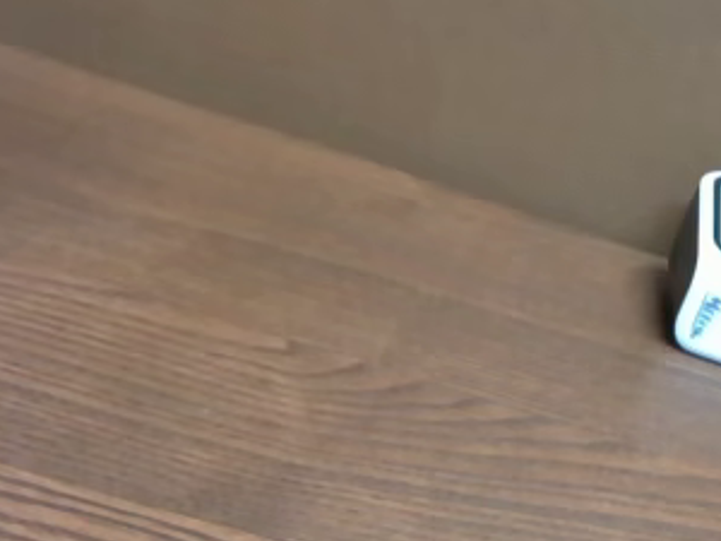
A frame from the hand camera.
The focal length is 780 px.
The depth at point x=520, y=361 is 428 mm.
From the lens, point x=111, y=296 is about 404 mm away.
The real-world distance between point x=332, y=388 and point x=402, y=345 is approximately 58 mm.
